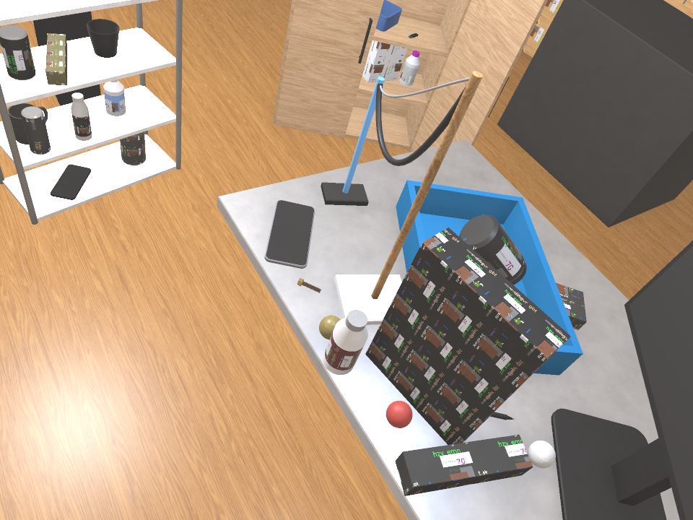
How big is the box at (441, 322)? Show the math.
Actual span: about 20.0 cm
Opposite edges: (401, 282), (512, 393)
Apparent span = sqrt((512 - 401)^2 + (393 - 282)^2) = 157 px
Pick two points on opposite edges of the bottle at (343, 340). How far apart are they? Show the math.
Actual span: about 4.9 cm
Opposite edges: (331, 335), (362, 348)
Apparent span = sqrt((362 - 331)^2 + (348 - 335)^2) = 34 px
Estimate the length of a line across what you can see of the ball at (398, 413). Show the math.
Actual span: about 3.8 cm
Opposite edges: (389, 404), (408, 423)
Apparent span = sqrt((408 - 389)^2 + (423 - 404)^2) = 27 px
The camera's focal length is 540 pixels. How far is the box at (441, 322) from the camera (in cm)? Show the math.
Distance = focal length * actual span / apparent span = 540 * 20.0 / 157 = 68.8 cm
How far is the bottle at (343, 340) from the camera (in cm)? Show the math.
Distance = focal length * actual span / apparent span = 540 * 4.9 / 34 = 77.8 cm
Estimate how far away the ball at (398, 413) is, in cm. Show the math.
Distance = focal length * actual span / apparent span = 540 * 3.8 / 27 = 76.0 cm
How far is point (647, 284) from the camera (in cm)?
86.2
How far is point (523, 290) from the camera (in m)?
1.062
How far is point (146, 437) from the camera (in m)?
1.338
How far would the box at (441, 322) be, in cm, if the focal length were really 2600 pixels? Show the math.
Distance = focal length * actual span / apparent span = 2600 * 20.0 / 157 = 331.2 cm
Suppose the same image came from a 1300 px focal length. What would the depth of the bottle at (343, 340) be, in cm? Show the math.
Distance = focal length * actual span / apparent span = 1300 * 4.9 / 34 = 187.4 cm
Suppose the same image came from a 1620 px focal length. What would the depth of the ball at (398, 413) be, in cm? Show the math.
Distance = focal length * actual span / apparent span = 1620 * 3.8 / 27 = 228.0 cm
